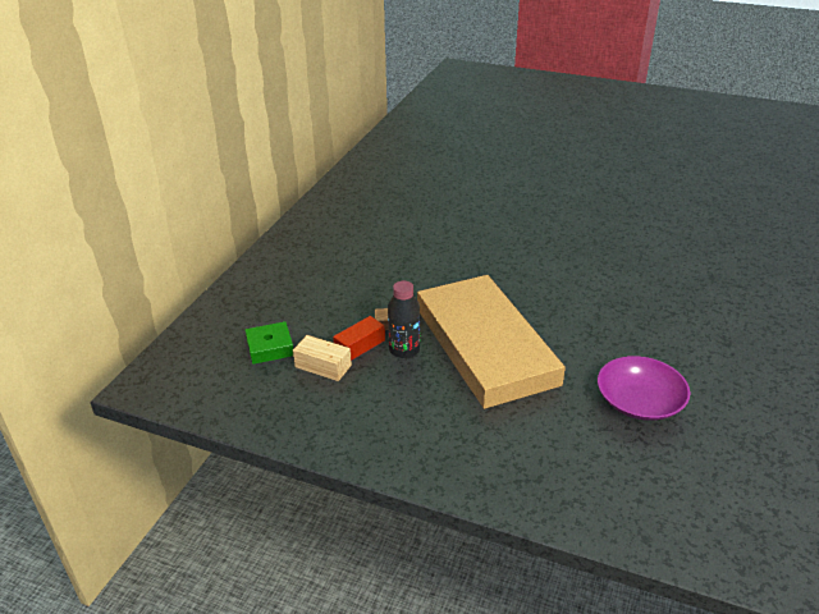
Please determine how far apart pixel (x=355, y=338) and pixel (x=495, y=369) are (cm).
22.3
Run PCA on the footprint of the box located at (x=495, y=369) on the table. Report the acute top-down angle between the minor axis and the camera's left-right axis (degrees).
21
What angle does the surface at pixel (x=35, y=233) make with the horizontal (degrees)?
90
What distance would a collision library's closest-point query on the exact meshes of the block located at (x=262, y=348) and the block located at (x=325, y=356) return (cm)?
1.6
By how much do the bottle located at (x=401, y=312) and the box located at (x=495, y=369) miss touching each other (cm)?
3.1
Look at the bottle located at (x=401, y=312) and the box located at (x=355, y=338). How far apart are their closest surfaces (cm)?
1.2
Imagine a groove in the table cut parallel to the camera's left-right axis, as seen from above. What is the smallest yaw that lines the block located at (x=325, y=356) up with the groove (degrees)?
26
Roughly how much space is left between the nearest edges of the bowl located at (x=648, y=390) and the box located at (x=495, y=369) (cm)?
4.8
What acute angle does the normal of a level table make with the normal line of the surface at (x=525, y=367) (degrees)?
0
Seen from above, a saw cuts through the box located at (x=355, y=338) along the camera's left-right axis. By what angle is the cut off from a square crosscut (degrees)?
48
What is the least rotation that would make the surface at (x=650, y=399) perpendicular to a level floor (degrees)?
90
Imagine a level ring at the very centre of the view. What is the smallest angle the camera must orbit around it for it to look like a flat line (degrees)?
37
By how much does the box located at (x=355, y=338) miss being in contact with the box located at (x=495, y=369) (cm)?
7.7
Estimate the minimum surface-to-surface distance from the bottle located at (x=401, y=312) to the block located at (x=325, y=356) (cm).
6.6
